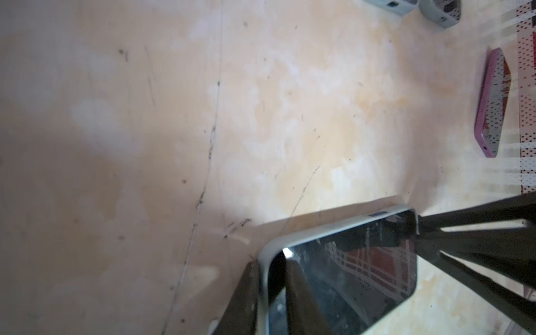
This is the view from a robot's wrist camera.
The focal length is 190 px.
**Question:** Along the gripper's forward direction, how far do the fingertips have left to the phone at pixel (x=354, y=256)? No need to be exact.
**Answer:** 1 inch.

